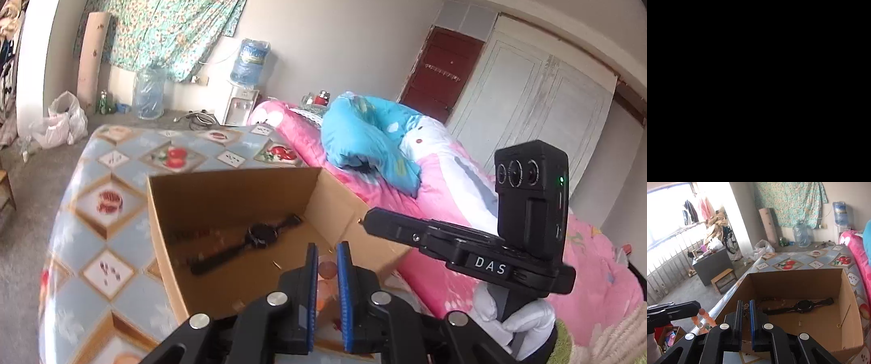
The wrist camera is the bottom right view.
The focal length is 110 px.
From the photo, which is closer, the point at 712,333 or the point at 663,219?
the point at 712,333

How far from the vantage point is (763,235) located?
198.9 centimetres

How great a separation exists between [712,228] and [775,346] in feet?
6.97

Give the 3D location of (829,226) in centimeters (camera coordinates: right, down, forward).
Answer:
(121.8, -79.8, 155.0)

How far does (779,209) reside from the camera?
1.74 m

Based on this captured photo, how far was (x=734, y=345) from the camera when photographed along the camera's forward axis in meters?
0.07

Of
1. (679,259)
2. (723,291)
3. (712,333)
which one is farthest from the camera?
(679,259)

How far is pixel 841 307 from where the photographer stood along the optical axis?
0.846 feet

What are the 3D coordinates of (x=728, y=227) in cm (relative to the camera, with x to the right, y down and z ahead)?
(-53.9, -85.2, 193.4)

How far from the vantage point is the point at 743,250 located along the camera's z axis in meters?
1.82

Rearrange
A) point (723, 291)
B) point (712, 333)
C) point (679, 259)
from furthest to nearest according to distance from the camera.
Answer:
point (679, 259)
point (723, 291)
point (712, 333)

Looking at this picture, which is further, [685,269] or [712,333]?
[685,269]

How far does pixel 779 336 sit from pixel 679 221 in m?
2.62

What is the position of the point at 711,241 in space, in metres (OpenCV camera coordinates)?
(-0.762, -0.526, 1.683)

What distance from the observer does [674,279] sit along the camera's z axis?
1.84 metres

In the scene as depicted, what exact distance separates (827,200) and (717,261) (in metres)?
2.04

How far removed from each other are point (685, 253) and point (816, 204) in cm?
265.0

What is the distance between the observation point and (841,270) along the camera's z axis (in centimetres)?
25.3

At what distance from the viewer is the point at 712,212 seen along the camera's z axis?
78.50 inches

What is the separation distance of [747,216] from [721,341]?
5.976 ft

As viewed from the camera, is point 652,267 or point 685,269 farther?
point 685,269

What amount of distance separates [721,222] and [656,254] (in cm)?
143.0

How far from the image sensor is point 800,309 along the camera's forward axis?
305 millimetres
